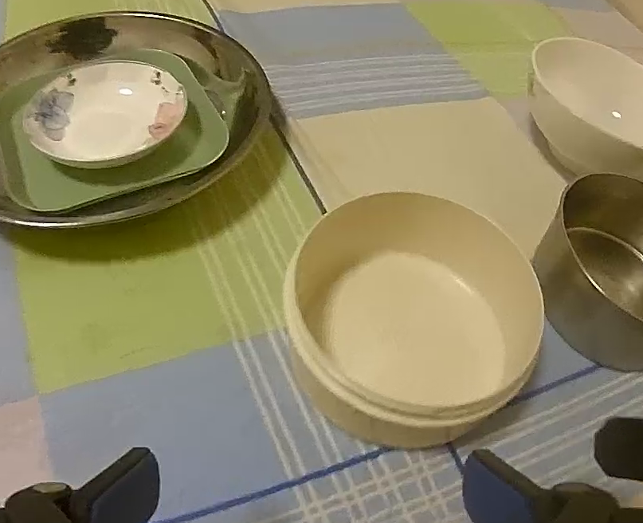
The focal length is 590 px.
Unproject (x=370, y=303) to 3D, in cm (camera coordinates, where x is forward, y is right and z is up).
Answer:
(30.3, 2.5, -2.1)

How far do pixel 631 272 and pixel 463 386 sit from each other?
5.92 inches

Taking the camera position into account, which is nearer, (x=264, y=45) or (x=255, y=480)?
(x=255, y=480)

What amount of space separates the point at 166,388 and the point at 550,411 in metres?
0.19

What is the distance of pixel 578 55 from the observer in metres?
0.39

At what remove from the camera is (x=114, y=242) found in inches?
12.06

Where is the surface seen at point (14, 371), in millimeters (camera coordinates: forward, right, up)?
(253, -146, -50)

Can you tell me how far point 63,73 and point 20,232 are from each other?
129 mm

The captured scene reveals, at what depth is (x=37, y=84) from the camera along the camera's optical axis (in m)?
0.36

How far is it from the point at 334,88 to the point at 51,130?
0.20 m

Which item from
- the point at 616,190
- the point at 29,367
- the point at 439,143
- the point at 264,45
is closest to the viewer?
the point at 29,367

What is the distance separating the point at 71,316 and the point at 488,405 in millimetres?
200

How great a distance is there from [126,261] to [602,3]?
0.60 meters

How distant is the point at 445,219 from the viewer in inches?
11.53

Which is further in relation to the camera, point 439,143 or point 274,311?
point 439,143

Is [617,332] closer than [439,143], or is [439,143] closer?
[617,332]

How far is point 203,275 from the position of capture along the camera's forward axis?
0.30 metres

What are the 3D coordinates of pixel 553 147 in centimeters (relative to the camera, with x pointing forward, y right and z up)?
(37.1, 15.4, 7.8)

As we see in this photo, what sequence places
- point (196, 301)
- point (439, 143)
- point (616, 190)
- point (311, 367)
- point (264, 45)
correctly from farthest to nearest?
point (264, 45) > point (439, 143) > point (616, 190) > point (196, 301) > point (311, 367)

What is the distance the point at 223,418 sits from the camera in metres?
0.26

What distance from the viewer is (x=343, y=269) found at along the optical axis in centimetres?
30.7

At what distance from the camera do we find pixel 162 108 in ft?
1.19

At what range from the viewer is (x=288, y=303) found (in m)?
0.24
